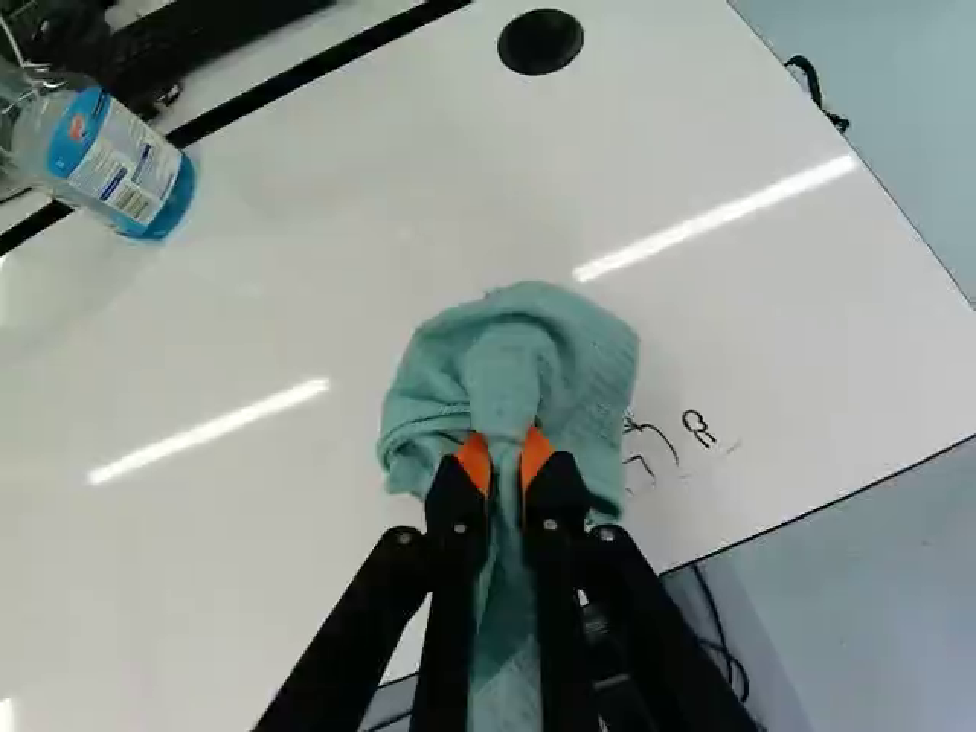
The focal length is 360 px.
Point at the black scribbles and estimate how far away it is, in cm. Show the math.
Location: (697, 429)
Edges: (684, 411), (716, 446)
Size in the image = √((716 − 684)² + (446 − 411)²) = 47 px
Physical size ≈ 3.5 cm
Depth = focal length × physical size / size in the image = 360 × 3.5 / 47 = 26.8 cm
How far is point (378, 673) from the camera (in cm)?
10.3
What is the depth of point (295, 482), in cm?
31.5
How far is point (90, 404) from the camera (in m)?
0.361
